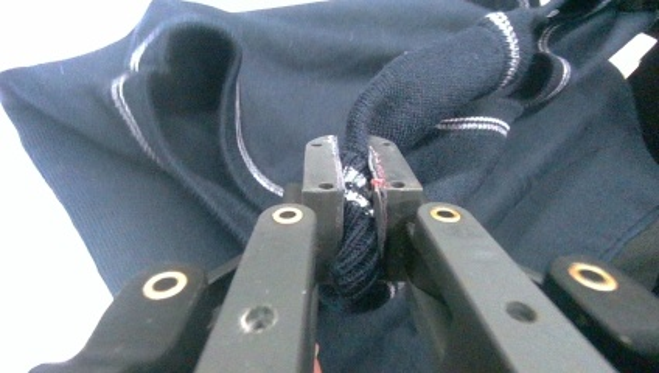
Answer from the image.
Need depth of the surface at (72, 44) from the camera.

0.240 m.

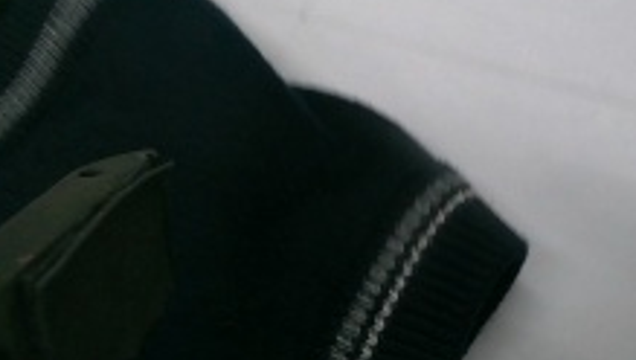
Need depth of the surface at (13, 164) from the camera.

0.159 m.

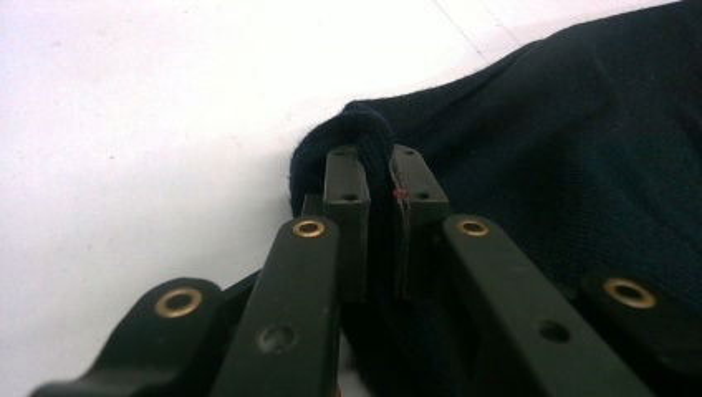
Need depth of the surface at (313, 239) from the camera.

0.074 m.

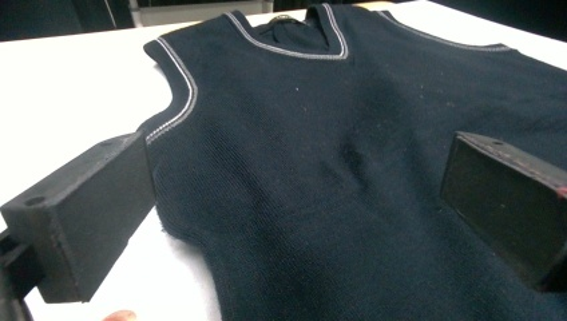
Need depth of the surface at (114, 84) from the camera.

0.265 m.

